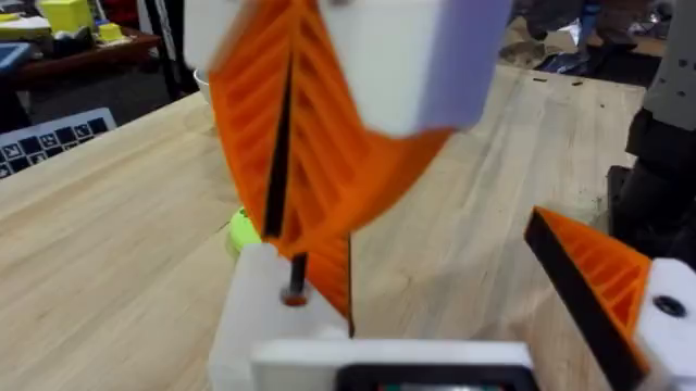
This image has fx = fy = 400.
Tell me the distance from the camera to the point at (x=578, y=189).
50.5 cm
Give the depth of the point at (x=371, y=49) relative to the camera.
9.1 cm
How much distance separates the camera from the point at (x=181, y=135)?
61.8 cm
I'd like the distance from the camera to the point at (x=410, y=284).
37.5 cm
